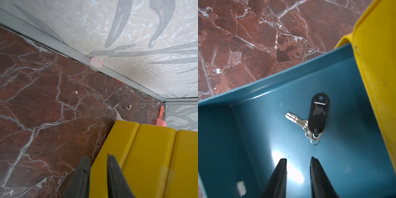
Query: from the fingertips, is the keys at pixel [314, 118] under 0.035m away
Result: no
